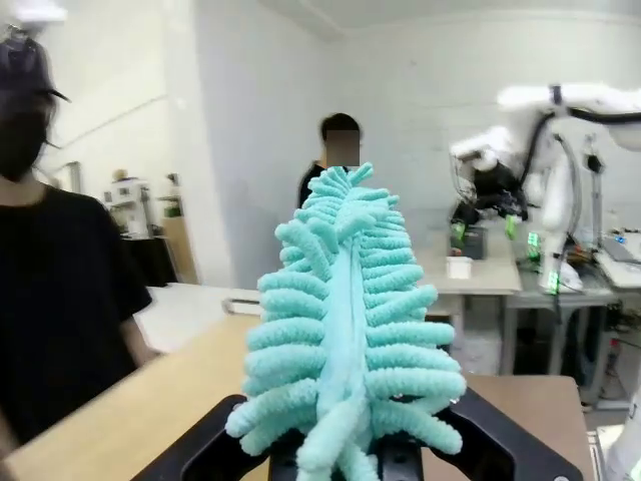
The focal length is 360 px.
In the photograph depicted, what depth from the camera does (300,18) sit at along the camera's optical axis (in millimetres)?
2566

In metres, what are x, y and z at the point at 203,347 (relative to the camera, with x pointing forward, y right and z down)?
(0.443, -0.162, 0.115)

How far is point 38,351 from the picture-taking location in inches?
16.43

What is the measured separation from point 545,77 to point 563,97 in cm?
274.2

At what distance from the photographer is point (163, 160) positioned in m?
3.302

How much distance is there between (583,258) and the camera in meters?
1.695

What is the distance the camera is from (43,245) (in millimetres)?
468

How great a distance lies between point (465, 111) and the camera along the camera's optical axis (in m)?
2.852

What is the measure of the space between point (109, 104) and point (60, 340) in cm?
390.8

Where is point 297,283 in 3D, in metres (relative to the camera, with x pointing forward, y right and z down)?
(0.112, -0.009, 0.007)

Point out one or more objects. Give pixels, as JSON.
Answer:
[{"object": "duster", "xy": [346, 321]}]

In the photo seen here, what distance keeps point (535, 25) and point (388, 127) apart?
5.667ft

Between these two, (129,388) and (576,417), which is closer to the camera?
(129,388)

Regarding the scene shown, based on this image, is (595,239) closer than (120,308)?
No

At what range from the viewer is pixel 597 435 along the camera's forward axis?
133.5 centimetres

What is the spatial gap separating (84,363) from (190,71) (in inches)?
63.42

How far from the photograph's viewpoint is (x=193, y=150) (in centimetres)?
172.0

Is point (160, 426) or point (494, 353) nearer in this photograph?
point (160, 426)
